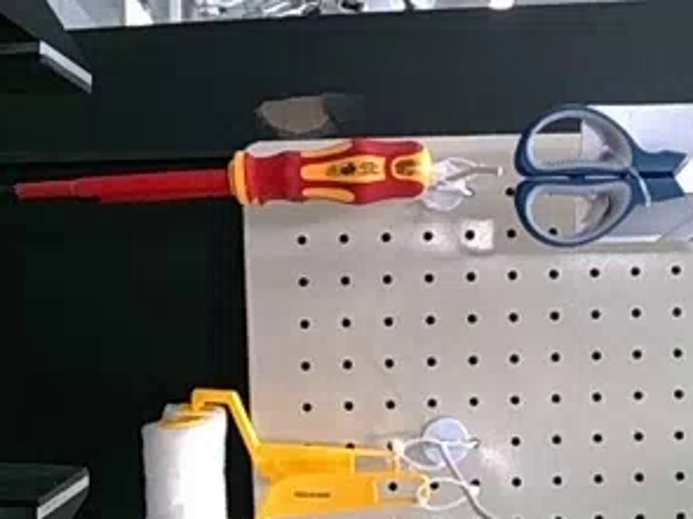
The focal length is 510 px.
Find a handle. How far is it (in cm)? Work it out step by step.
Location: (611, 193)
Edges: (517, 212), (628, 212)
Span in the image = 628 - 517 = 111 px
Physical span ≈ 5.6 cm
Depth = focal length × physical span / span in the image = 510 × 5.6 / 111 = 25.7 cm
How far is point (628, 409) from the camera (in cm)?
36.5
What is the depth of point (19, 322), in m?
0.400
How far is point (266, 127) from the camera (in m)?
0.402
